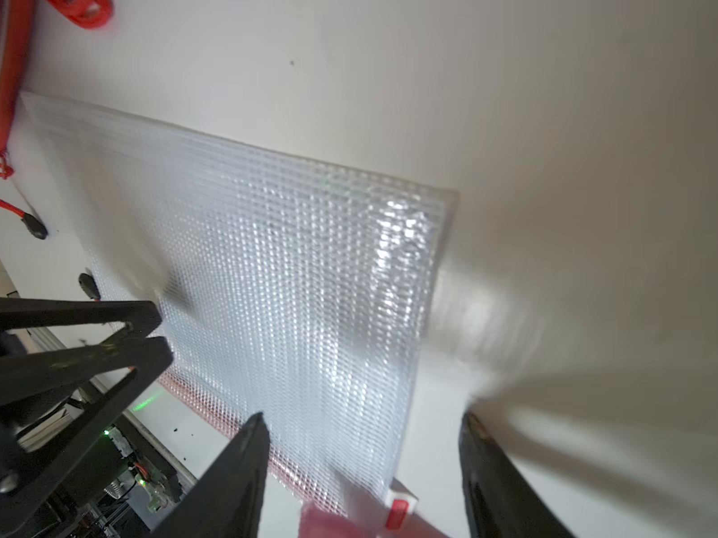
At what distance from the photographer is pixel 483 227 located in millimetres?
66

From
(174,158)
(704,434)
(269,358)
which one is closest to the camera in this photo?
(704,434)

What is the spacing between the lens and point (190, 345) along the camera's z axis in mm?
174

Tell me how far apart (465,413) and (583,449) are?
2.9 cm

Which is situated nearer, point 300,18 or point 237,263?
point 300,18

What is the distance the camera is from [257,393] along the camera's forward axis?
15.7cm

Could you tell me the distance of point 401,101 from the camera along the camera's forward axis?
0.207ft

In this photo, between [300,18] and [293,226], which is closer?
[300,18]

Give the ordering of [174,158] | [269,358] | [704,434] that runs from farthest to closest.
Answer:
1. [269,358]
2. [174,158]
3. [704,434]

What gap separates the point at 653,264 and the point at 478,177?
1.34 inches

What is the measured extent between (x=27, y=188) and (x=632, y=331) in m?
0.344

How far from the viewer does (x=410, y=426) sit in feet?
0.358

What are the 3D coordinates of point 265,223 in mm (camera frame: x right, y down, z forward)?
(-31, -14, 98)

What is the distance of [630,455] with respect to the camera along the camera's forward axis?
0.072 m

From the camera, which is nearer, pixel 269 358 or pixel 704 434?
pixel 704 434

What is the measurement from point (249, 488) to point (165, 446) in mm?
335

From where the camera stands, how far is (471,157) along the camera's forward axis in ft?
0.201

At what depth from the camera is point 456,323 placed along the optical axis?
0.267ft

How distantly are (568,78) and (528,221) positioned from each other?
0.023m

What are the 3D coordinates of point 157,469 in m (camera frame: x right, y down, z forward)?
(-0.226, 0.209, 0.338)

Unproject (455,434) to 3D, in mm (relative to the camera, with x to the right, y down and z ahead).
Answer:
(31, 50, 99)

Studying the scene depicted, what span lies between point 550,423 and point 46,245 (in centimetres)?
36.5

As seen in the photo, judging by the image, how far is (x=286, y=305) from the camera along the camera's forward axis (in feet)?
0.377
